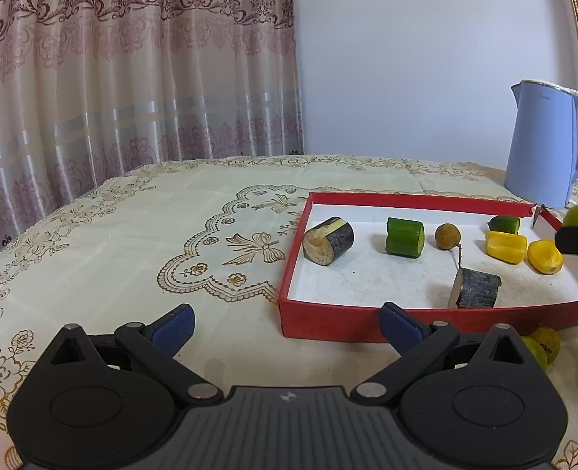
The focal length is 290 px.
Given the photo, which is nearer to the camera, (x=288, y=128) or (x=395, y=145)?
(x=395, y=145)

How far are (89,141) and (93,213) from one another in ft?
1.25

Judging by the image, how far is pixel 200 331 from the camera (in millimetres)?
188

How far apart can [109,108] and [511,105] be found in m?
1.43

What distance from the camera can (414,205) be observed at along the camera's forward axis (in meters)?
0.31

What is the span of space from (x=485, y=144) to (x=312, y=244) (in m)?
1.10

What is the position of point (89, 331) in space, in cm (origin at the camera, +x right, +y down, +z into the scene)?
(-15.9, 7.7, 17.9)

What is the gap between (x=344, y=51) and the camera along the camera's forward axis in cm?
106.4

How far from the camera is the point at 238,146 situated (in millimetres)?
1108

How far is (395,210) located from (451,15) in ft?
3.51

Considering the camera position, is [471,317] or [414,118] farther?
[414,118]

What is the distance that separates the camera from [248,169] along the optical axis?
22.19 inches

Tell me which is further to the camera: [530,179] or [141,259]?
[530,179]

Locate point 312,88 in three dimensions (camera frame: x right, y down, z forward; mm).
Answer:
(109, -685, 1222)

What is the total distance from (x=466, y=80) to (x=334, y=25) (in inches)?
24.32

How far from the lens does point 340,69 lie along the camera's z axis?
3.648 ft

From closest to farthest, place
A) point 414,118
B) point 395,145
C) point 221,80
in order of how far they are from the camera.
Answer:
point 221,80
point 414,118
point 395,145

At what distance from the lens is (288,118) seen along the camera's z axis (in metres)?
1.31

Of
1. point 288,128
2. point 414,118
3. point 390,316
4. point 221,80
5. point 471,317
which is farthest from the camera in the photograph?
point 288,128

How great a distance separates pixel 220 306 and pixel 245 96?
1095 millimetres

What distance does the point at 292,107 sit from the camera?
1.29 meters

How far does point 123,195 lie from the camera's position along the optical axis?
0.49 m

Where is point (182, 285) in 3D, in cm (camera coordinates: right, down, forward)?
(-9.4, 4.4, 23.9)
